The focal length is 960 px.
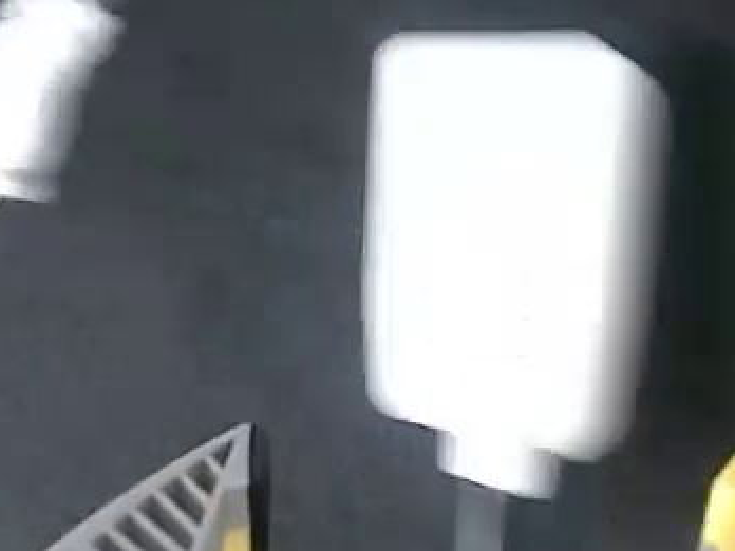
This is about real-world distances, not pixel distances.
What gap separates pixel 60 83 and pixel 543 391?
0.326 ft

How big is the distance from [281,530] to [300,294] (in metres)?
0.041

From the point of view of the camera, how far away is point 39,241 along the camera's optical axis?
173mm

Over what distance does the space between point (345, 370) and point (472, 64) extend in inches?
2.00

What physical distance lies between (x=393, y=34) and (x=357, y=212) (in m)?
0.027

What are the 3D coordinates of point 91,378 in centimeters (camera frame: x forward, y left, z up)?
(17.1, 5.0, -1.9)

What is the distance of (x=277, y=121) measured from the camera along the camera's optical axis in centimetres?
15.1

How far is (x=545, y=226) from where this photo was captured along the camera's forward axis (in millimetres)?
132

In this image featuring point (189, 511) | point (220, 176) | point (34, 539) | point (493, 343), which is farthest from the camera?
point (34, 539)

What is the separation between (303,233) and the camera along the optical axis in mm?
152

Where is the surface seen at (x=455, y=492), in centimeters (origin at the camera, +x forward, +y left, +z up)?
(14.8, -1.4, -3.4)

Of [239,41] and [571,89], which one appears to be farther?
[239,41]

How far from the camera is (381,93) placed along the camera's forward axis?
0.142 meters

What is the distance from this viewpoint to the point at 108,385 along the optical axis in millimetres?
170

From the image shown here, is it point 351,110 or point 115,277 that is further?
point 115,277

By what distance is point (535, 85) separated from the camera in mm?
131

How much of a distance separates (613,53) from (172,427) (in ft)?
0.308

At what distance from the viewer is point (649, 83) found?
0.426 feet

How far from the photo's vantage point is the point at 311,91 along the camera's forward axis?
14.9cm

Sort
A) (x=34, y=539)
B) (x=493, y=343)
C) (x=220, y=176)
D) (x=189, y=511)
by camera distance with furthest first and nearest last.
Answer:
(x=34, y=539) > (x=220, y=176) > (x=493, y=343) > (x=189, y=511)

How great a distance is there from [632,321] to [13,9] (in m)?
0.119

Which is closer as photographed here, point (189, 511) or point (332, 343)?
point (189, 511)

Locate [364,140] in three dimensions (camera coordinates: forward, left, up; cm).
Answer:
(14.6, 0.1, 2.0)
